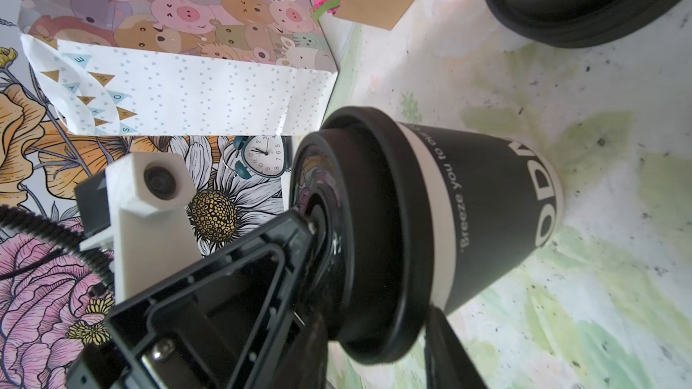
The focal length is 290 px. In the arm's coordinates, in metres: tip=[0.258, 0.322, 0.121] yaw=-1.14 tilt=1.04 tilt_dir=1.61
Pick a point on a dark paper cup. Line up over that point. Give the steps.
Dark paper cup: at (494, 206)
Going straight down, the gripper lands at: (378, 319)
Offset right in the picture ~ 0.010 m
Offset up in the picture ~ 0.032 m
Picture right, in the arm's axes = (cos(yaw), sin(yaw)) = (cos(-1.14), sin(-1.14)) = (0.418, -0.909)
Picture up, in the arm's axes = (-sin(yaw), cos(yaw)) = (0.909, 0.418)
Move = offset right * picture right + offset up * picture up = 0.010 * (0.418, -0.909) + 0.032 * (0.909, 0.418) = (0.033, 0.004) m
Goal = tip + move = (0.258, 0.322) + (0.033, 0.004) = (0.291, 0.326) m
Distance to move = sqrt(0.033**2 + 0.004**2) = 0.033 m
Lined up to begin with (within 0.02 m)? 0.033 >= 0.02, so no
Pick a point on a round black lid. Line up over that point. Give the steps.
Round black lid: at (374, 233)
Going straight down, the gripper lands at: (378, 319)
Offset right in the picture ~ 0.005 m
Offset up in the picture ~ 0.030 m
Picture right, in the arm's axes = (cos(yaw), sin(yaw)) = (cos(-1.14), sin(-1.14)) = (0.418, -0.909)
Picture up, in the arm's axes = (-sin(yaw), cos(yaw)) = (0.909, 0.418)
Move = offset right * picture right + offset up * picture up = 0.005 * (0.418, -0.909) + 0.030 * (0.909, 0.418) = (0.029, 0.008) m
Goal = tip + move = (0.258, 0.322) + (0.029, 0.008) = (0.287, 0.330) m
Distance to move = sqrt(0.029**2 + 0.008**2) = 0.030 m
Lined up to begin with (within 0.02 m)? 0.030 >= 0.02, so no
